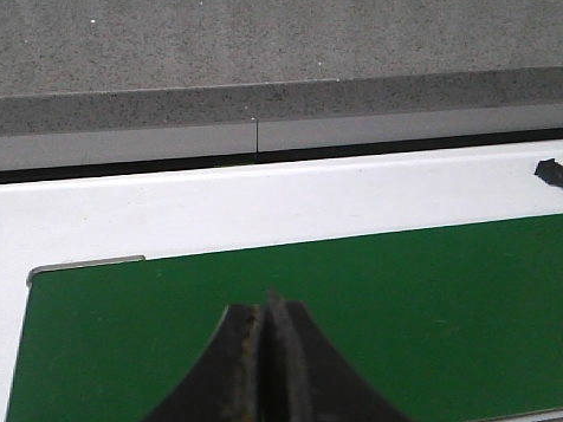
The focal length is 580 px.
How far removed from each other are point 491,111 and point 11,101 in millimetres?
472

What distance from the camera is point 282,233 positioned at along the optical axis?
52.8 centimetres

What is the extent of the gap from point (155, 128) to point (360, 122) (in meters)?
0.206

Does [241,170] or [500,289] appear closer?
[500,289]

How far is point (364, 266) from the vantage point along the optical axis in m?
0.408

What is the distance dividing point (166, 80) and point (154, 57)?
4.7 cm

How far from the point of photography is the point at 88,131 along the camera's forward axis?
549mm

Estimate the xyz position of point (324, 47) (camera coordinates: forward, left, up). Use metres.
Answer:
(0.591, -0.044, 0.166)

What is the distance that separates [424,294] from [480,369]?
0.198 ft

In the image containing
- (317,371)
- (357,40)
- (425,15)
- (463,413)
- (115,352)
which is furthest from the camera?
(425,15)

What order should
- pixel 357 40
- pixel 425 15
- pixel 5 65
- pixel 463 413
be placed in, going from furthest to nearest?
1. pixel 425 15
2. pixel 357 40
3. pixel 5 65
4. pixel 463 413

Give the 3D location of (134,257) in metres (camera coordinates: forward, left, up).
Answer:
(0.408, 0.104, -0.033)

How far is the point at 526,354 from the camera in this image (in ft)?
1.174

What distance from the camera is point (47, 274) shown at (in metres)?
0.393

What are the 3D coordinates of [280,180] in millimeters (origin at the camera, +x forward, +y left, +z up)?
(585, 1, 31)

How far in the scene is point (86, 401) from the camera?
326 millimetres

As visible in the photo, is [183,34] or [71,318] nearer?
[71,318]

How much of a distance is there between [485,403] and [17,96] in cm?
44.5

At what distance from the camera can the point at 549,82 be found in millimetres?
587

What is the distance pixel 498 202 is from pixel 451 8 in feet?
0.800

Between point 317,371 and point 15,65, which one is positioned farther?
point 15,65

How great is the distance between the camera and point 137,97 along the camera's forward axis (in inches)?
20.76

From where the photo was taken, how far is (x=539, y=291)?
39.5 centimetres
